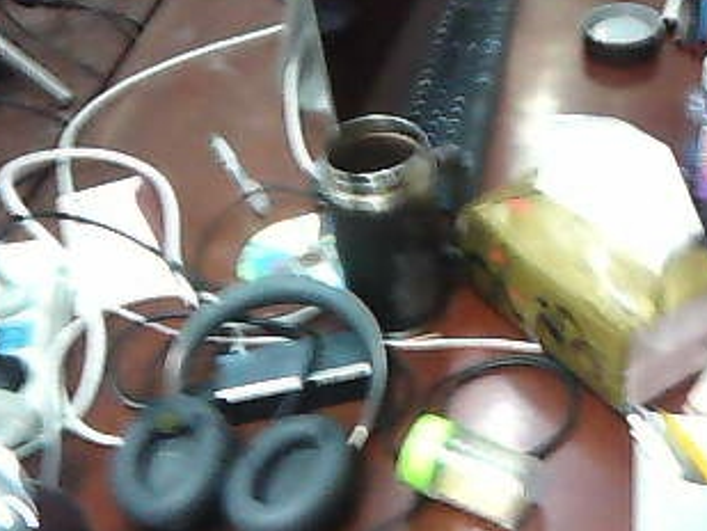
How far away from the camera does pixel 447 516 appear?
0.675 metres

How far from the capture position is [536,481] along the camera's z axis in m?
0.686

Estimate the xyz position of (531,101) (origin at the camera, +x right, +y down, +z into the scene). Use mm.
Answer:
(179, -164, 1042)

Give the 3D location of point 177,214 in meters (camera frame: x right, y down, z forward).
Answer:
(-0.161, -0.047, 0.988)

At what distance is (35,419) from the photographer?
0.759 metres

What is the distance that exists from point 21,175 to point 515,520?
63.7cm

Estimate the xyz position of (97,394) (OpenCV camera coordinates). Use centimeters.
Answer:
(-19.2, 9.9, 80.7)

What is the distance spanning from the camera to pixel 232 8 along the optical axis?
1305 mm

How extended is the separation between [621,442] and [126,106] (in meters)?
0.685

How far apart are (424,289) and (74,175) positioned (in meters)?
0.426

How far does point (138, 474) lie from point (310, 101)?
529mm

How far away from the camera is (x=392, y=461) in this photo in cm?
71.9

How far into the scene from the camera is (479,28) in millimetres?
1143

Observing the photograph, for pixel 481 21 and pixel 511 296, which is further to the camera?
pixel 481 21

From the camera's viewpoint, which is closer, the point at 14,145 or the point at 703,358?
the point at 703,358

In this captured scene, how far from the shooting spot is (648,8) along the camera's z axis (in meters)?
1.150

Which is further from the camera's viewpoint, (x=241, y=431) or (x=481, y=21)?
(x=481, y=21)

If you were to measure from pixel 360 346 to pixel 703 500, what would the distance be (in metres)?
0.292

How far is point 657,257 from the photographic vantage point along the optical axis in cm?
70.3

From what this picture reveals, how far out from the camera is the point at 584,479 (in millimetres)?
682

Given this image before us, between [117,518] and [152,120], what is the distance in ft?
1.717
